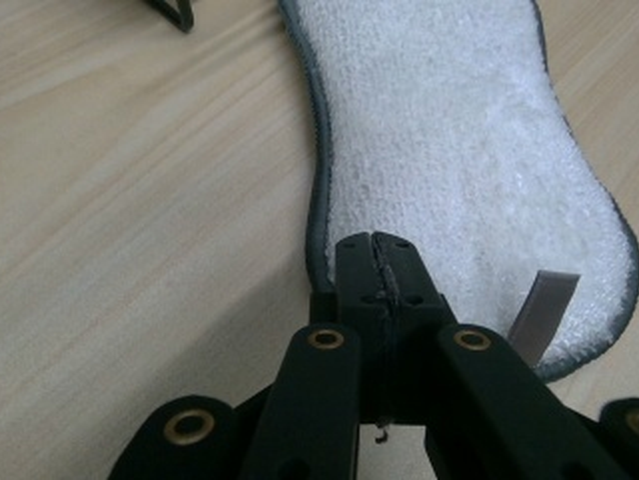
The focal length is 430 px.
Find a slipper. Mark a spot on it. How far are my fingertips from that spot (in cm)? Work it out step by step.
Where the fingertips would meet: pixel (372, 264), depth: about 11.2 cm
Slipper: pixel (452, 169), depth: about 13.3 cm
Forward = object depth - fingertip depth = 13.3 - 11.2 = 2.1 cm
Right of the fingertips: about 2.7 cm
Down from the fingertips: about -2.8 cm
Straight-line distance = sqrt(forward^2 + right^2 + down^2) = sqrt(2.1^2 + 2.7^2 + (-2.8)^2) = 4.4 cm
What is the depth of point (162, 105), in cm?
14.1
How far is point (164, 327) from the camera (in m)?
0.117
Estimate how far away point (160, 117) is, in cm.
14.0
